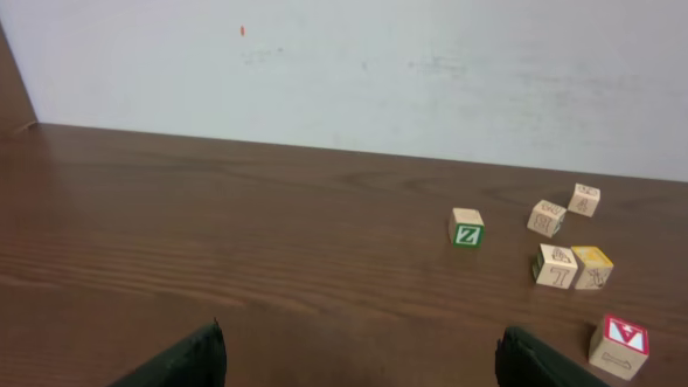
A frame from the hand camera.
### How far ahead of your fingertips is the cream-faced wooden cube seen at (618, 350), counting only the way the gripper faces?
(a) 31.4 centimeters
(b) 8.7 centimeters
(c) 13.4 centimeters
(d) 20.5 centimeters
c

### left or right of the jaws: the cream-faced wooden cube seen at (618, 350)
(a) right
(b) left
a

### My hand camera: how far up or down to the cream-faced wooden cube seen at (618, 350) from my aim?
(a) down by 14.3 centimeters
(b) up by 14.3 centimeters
a

